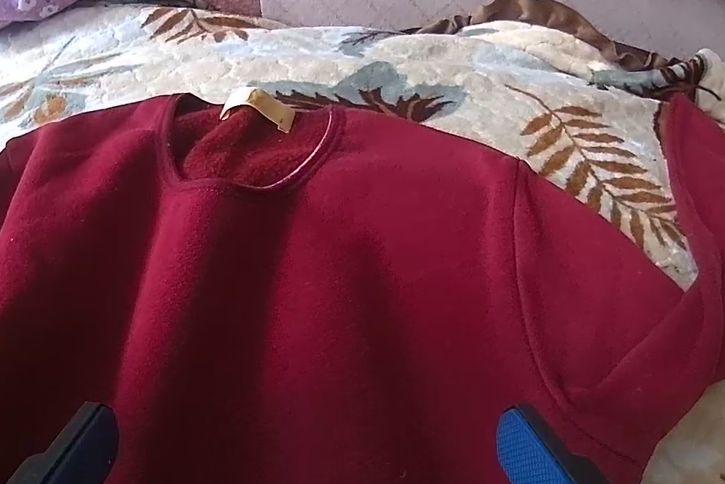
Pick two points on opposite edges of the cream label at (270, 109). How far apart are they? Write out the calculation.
Physical size ≈ 4.2 cm
Edges: (226, 100), (296, 115)
Apparent size = sqrt((296 - 226)^2 + (115 - 100)^2) = 72 px
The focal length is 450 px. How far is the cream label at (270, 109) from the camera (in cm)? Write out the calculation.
Distance = focal length * physical size / apparent size = 450 * 4.2 / 72 = 26.2 cm
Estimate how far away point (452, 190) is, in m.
0.210
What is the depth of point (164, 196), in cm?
20.1
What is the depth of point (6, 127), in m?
0.286
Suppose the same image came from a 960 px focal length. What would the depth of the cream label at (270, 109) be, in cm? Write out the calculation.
Distance = focal length * physical size / apparent size = 960 * 4.2 / 72 = 56.0 cm
